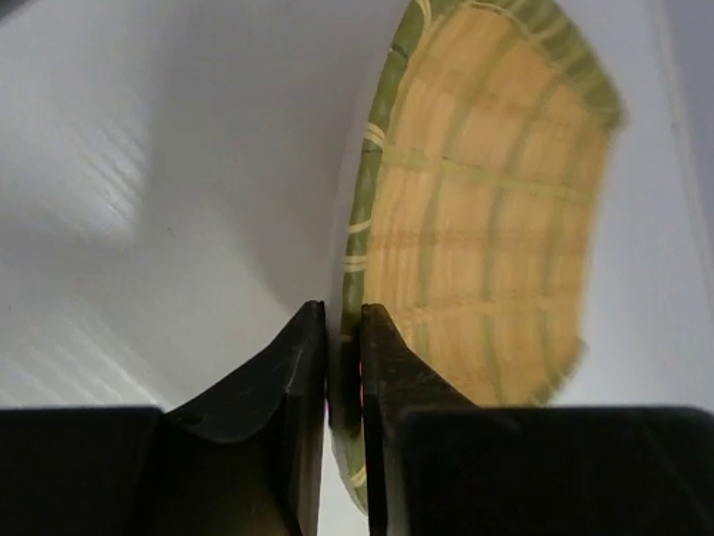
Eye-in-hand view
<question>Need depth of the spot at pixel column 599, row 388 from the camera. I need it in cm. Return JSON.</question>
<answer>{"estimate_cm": 37.3}</answer>
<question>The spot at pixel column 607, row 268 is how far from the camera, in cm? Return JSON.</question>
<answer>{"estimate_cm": 34.9}</answer>
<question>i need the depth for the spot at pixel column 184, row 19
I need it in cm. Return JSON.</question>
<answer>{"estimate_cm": 15.7}</answer>
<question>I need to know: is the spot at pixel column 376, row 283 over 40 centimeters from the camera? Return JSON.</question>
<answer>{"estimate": false}</answer>
